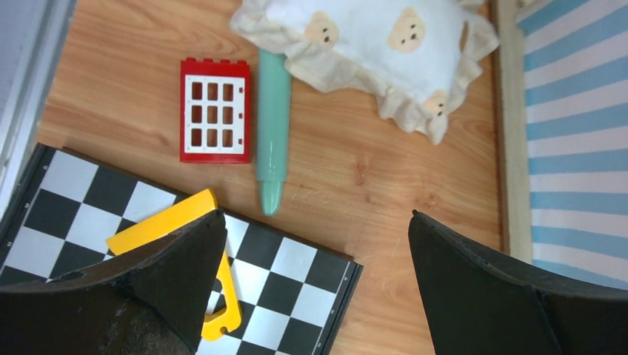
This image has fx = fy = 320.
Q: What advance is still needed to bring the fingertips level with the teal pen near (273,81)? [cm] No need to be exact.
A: 19 centimetres
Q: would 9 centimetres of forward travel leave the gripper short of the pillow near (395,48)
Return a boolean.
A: true
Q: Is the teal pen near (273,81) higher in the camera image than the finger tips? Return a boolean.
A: true
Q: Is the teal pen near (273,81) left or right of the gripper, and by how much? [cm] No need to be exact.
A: left by 4 centimetres
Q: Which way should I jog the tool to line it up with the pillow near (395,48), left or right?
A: right
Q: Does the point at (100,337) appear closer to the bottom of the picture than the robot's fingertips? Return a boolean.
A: true
